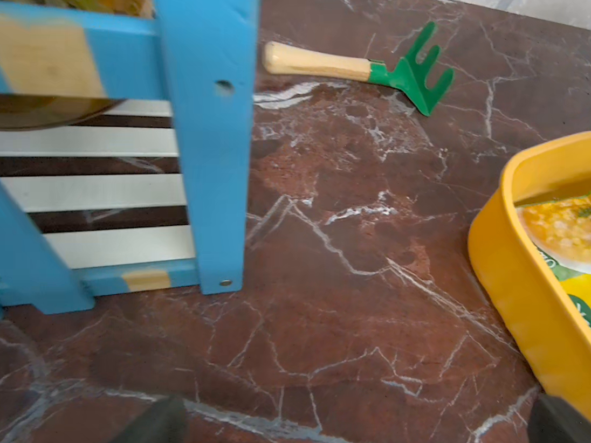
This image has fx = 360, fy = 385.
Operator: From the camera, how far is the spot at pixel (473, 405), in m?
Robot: 0.201 m
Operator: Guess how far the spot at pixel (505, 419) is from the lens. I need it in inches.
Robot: 7.8 in
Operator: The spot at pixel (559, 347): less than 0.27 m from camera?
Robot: yes
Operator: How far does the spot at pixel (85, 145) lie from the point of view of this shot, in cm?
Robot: 22.4 cm
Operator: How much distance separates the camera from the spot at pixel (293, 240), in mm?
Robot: 235 mm
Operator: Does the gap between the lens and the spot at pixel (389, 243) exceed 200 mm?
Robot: yes
